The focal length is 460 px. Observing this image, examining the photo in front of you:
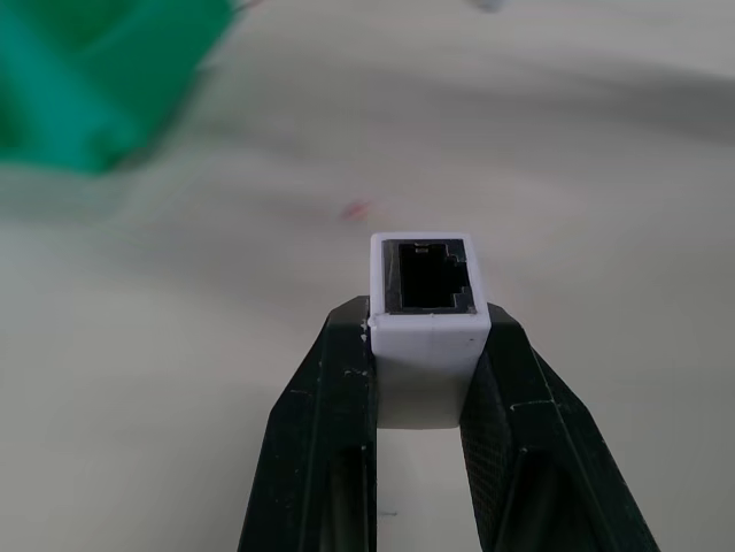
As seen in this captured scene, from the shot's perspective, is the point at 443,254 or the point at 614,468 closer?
the point at 614,468

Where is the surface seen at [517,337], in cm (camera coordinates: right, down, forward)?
(2.4, 1.0, 7.2)

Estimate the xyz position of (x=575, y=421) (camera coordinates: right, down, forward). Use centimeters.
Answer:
(2.9, 2.0, 6.2)

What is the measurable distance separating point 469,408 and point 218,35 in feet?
0.66

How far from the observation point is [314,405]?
0.06 meters

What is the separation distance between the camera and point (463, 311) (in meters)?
0.07

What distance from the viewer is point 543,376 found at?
0.07 metres

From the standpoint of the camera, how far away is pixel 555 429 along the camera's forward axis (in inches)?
2.39

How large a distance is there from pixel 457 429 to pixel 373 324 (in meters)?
0.03

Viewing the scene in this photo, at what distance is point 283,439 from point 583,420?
1.63 inches

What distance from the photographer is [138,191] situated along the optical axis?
0.17 metres

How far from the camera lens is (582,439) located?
0.06m

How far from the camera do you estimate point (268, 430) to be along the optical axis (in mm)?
62

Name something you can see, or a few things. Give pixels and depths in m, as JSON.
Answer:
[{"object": "white coupler", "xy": [424, 342], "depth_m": 0.071}]

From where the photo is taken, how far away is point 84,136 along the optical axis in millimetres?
154
